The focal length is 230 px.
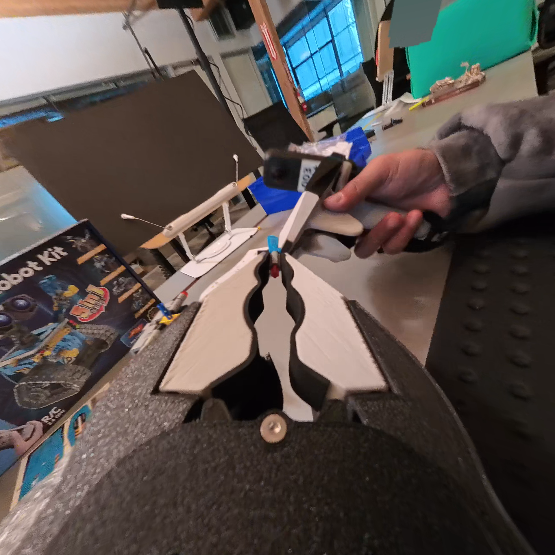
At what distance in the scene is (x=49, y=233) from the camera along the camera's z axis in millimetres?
3150

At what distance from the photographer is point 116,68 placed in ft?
10.65

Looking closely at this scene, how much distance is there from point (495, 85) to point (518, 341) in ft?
3.23

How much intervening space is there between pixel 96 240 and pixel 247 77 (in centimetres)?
605.2

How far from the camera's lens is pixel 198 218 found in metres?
0.53

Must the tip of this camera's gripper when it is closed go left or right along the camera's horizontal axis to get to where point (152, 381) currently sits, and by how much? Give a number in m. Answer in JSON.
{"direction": "left", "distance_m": 0.035}

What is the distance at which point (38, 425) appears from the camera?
0.35 m

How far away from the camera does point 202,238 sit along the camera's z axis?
335.5 cm

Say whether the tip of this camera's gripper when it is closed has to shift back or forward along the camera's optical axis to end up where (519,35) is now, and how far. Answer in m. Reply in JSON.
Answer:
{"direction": "forward", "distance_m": 0.710}

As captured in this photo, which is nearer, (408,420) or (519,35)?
(408,420)

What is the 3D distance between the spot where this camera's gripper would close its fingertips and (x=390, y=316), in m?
0.15

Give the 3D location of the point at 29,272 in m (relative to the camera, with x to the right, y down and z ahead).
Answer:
(-0.355, -0.008, 0.334)

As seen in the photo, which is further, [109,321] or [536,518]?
[109,321]

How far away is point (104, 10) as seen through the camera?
3.11 metres

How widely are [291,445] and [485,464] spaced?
5.39 inches

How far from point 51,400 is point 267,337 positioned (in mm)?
359

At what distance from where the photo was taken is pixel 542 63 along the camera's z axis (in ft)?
2.78

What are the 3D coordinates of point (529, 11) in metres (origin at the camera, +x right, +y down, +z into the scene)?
(0.892, -0.941, 0.822)

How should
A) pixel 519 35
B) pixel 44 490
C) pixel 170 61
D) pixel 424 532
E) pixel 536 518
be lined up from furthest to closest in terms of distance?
pixel 170 61, pixel 519 35, pixel 44 490, pixel 536 518, pixel 424 532

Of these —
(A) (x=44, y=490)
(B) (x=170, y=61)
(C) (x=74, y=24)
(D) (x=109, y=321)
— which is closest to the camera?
(A) (x=44, y=490)

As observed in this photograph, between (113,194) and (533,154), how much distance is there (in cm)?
62.4

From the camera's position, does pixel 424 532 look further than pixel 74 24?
No

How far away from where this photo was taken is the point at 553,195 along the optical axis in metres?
0.20

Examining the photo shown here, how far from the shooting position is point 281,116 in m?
1.77

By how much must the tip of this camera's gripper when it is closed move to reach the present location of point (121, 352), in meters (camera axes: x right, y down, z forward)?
(-0.290, 0.153, 0.279)

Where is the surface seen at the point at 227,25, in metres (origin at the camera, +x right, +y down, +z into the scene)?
(-0.947, -4.817, 4.447)

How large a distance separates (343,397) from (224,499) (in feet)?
0.12
